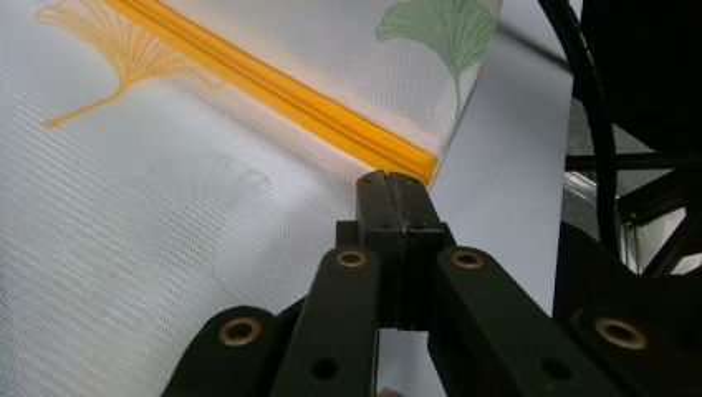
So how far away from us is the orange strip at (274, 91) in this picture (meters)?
0.118m
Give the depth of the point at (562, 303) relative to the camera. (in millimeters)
122mm
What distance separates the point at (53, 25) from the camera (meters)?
0.106m
